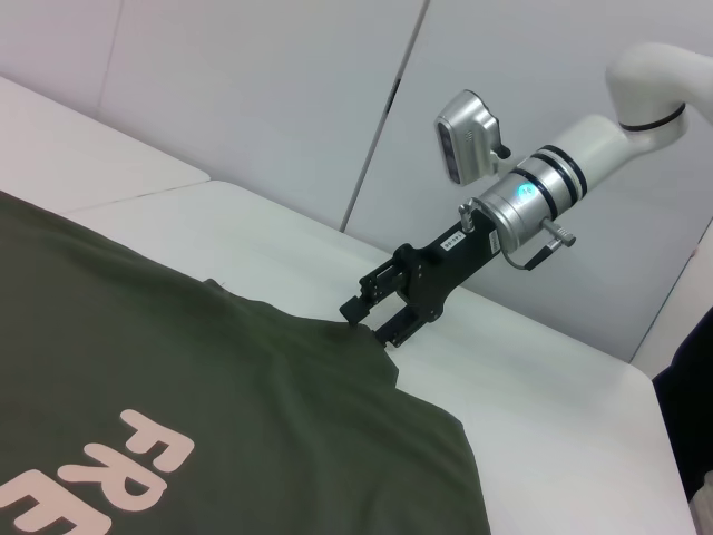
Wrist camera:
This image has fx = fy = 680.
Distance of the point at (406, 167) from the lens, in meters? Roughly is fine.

0.82

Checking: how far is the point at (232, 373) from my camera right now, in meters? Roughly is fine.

0.46

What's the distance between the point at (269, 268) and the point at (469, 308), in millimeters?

243

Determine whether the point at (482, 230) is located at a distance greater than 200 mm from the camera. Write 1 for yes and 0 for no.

1

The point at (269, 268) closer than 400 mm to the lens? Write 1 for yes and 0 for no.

0

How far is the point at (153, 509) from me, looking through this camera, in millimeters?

332

